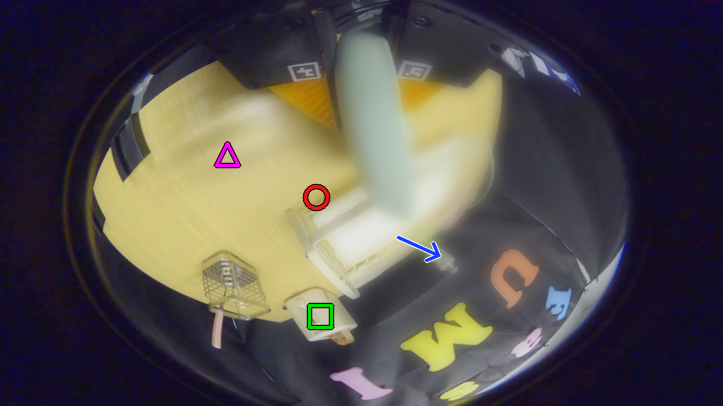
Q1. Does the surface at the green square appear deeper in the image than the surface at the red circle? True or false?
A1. True.

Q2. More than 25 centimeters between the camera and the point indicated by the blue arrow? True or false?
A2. True.

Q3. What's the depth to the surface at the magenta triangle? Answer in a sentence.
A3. The distance between the camera and the surface at the magenta triangle comes out to 14.7 centimeters.

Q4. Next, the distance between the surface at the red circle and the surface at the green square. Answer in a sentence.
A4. The Euclidean distance from the surface at the red circle to the surface at the green square measures 37.7 centimeters.

